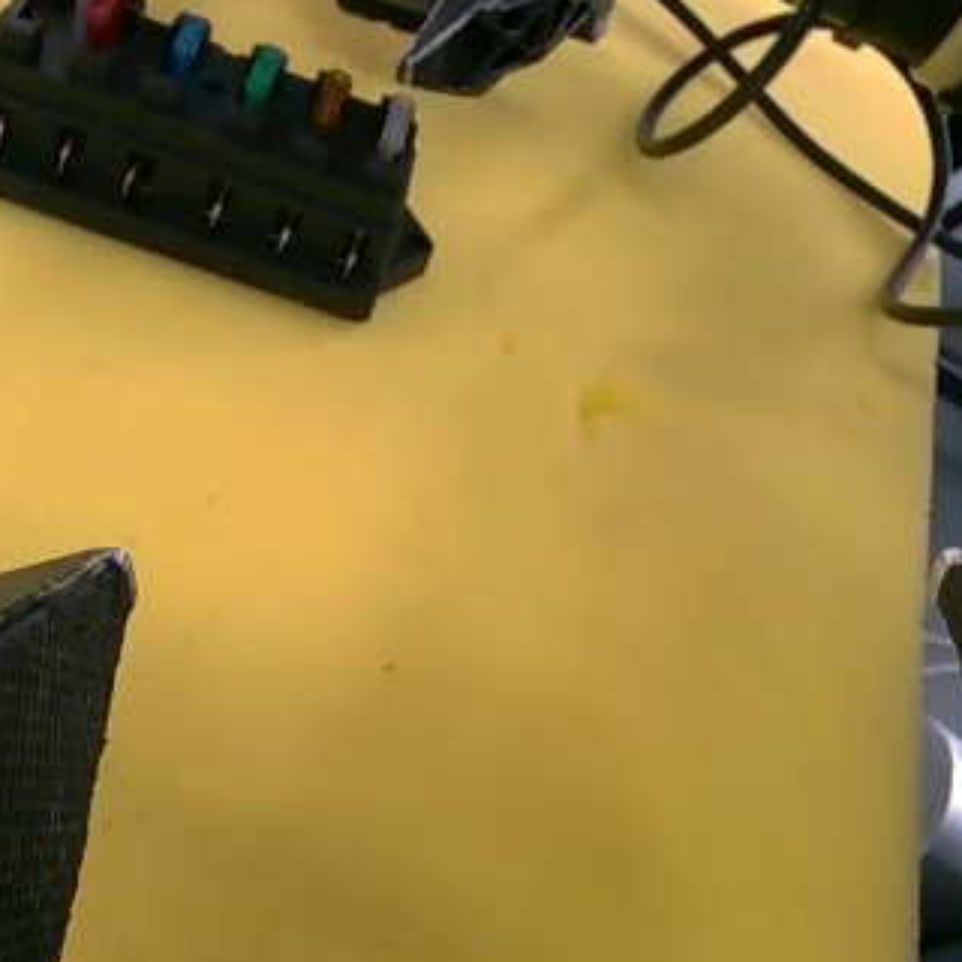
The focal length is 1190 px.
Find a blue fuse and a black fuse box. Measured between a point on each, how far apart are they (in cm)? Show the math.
Blue fuse: at (193, 31), depth ≈ 24.7 cm
Black fuse box: at (133, 130), depth ≈ 24.2 cm
Difference in the image plane ≈ 2.5 cm
Depth difference = 24.7 - 24.2 = 0.5 cm
Straight-line distance = sqrt(difference in the image plane^2 + depth difference^2) = sqrt(2.5^2 + 0.5^2) = 2.5 cm
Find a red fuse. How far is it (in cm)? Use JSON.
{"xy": [106, 16], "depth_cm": 24.1}
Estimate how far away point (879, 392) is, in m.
0.318
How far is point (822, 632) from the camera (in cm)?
25.2
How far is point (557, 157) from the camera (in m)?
0.339
